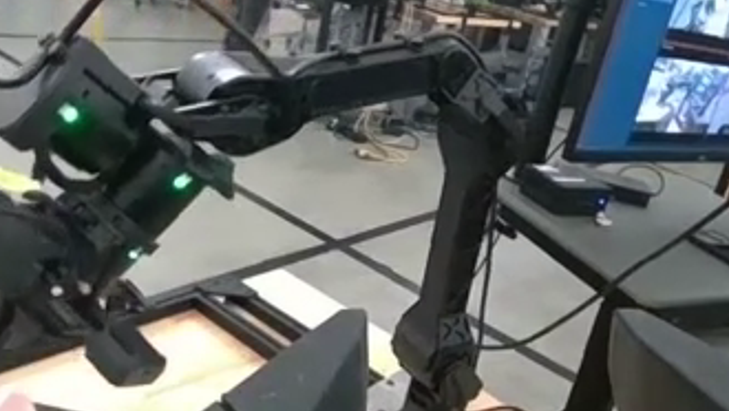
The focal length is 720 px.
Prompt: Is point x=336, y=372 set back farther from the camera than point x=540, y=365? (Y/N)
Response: N.

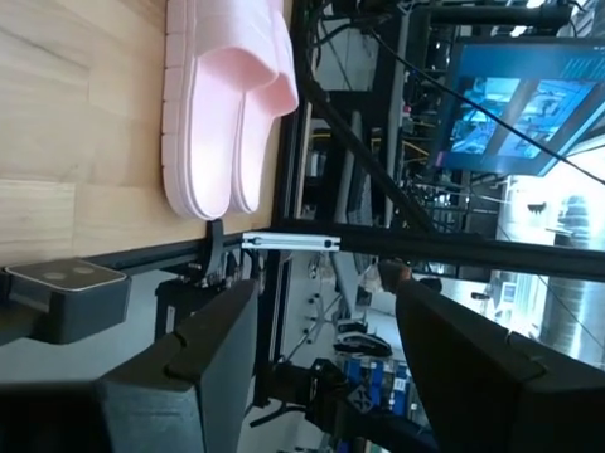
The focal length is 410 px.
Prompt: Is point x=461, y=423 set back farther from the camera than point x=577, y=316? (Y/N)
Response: N.

